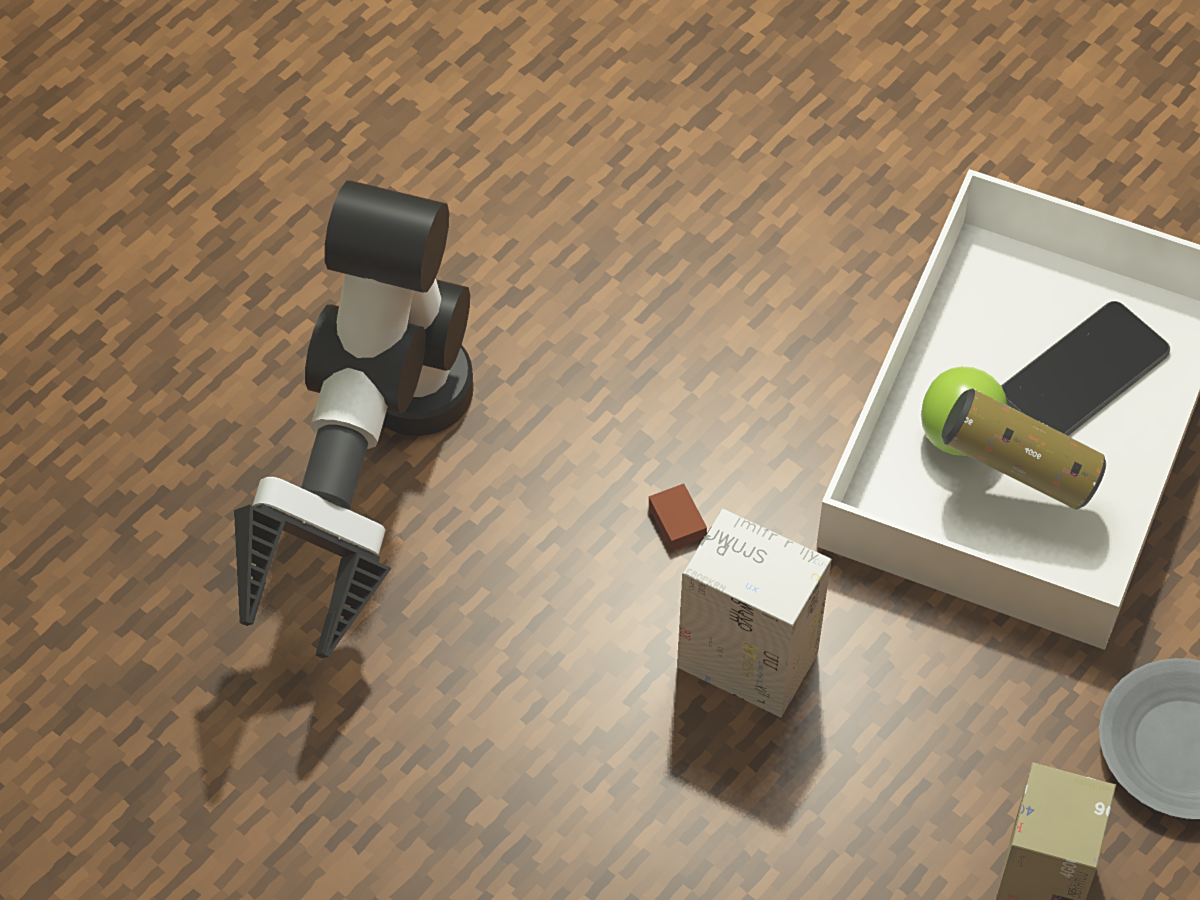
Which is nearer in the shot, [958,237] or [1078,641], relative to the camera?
[1078,641]

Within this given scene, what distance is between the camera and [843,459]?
8.217 feet

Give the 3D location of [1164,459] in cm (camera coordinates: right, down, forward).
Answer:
(49.5, 0.8, 259.1)

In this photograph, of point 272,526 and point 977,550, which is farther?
point 977,550

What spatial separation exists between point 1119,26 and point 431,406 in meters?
0.798

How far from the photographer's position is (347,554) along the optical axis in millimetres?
2410

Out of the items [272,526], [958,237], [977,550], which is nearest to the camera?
[272,526]

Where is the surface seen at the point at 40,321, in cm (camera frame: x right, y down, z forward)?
(-50.5, -11.6, 266.6)

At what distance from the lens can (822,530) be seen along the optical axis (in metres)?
2.520

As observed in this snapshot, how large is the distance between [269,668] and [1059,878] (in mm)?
679

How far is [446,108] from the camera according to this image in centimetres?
279.9

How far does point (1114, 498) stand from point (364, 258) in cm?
70.1

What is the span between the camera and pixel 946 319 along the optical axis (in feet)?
8.757

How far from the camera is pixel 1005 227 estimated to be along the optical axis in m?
2.708

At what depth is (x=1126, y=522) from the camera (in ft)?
8.388

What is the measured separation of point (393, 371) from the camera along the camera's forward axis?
241.4 centimetres

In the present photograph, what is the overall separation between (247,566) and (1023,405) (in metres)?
0.718
